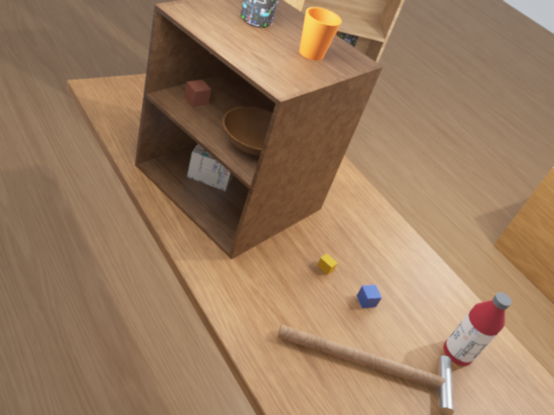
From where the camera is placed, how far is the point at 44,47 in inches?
114.97

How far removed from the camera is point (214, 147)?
1083 millimetres

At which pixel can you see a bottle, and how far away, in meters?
[477, 329], 1.044 meters

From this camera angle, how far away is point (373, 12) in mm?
2996

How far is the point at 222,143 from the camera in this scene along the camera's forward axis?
109.9 cm

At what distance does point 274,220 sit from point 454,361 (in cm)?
45.3

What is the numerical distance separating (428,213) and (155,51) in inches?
76.46

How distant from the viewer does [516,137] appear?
357.1 centimetres

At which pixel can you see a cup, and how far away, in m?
(318, 32), 0.994 m

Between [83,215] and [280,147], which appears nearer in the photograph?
[280,147]

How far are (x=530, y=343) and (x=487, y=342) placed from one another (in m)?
1.418

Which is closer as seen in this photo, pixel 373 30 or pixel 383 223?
pixel 383 223

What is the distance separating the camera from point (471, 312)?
105.8cm

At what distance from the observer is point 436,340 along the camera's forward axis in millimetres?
1142

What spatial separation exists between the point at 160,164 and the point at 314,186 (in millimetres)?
358

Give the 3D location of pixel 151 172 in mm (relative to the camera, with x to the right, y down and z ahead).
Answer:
(-282, -78, 1268)

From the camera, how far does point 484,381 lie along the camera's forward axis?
109.7 centimetres

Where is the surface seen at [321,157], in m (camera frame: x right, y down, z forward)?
(0.091, -0.101, 1.155)
